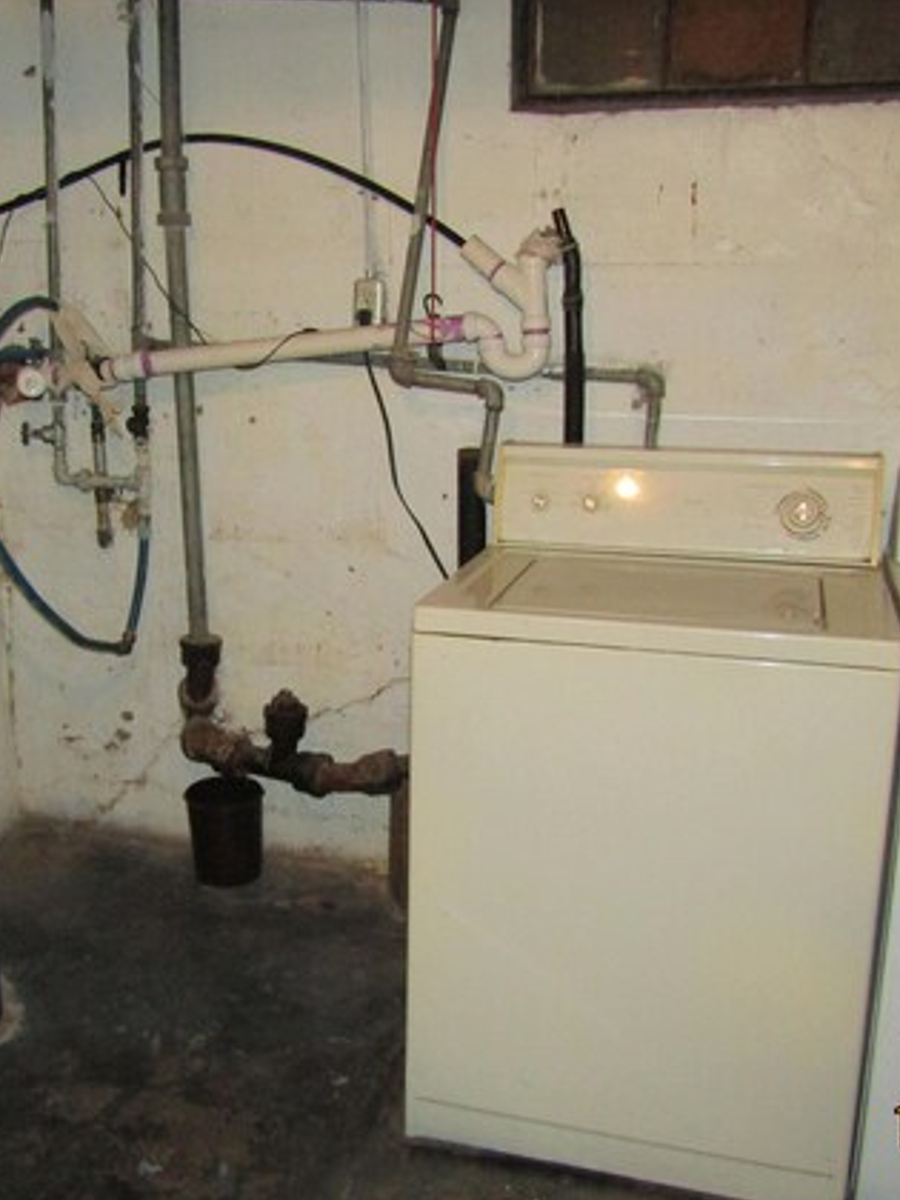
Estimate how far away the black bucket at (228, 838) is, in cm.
255.1
